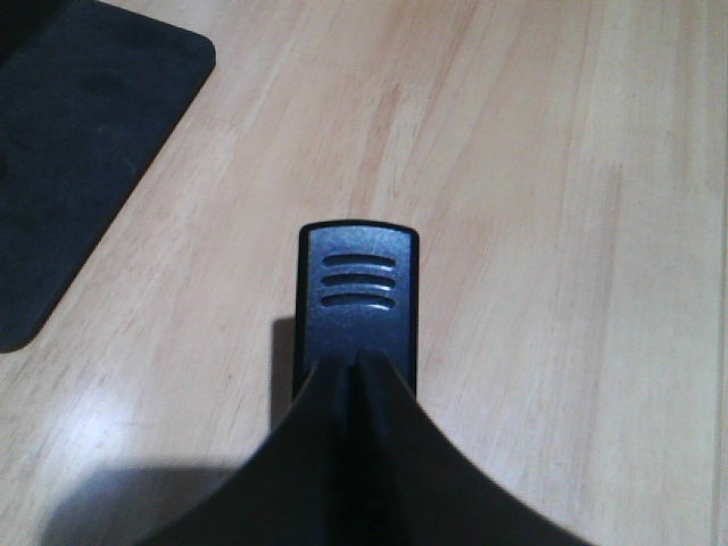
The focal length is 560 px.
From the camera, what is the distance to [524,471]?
0.682ft

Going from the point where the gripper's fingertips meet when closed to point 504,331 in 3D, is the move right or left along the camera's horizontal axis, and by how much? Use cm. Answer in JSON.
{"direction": "right", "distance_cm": 6.4}

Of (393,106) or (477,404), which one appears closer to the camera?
(477,404)

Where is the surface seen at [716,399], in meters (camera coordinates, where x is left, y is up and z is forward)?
(-0.144, -0.059, 0.224)

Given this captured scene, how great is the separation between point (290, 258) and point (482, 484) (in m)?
0.182

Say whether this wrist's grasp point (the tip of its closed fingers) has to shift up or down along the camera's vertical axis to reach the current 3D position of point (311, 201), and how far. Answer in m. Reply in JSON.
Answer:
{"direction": "up", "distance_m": 0.053}

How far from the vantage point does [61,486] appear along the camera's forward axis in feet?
0.649

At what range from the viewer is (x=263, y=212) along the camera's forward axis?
0.258 metres

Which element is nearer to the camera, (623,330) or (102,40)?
(623,330)

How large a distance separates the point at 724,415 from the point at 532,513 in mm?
203

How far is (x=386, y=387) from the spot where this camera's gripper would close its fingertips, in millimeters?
24

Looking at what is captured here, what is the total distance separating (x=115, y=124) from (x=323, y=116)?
9.8 cm

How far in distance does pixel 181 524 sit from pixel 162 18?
303 millimetres

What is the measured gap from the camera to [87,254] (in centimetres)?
23.2

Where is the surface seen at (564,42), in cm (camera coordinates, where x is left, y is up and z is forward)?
(-12.4, 11.9, 32.6)

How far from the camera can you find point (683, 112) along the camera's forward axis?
11.90 inches

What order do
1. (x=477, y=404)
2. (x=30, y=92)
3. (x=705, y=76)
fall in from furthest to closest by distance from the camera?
1. (x=705, y=76)
2. (x=30, y=92)
3. (x=477, y=404)

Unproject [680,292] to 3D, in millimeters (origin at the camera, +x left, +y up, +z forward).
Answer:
(-143, -18, 246)

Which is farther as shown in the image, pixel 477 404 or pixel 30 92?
pixel 30 92

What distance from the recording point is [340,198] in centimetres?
26.2

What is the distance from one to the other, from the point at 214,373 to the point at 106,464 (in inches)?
1.87

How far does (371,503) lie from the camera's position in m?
0.081

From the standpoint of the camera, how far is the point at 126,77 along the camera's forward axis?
26.6 cm

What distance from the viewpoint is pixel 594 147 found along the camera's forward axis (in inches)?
11.25

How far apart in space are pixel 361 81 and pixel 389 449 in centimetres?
25.0

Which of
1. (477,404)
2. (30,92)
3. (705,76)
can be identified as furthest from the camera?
(705,76)

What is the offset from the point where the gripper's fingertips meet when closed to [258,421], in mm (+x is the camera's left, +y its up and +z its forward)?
(34, -34, 91)
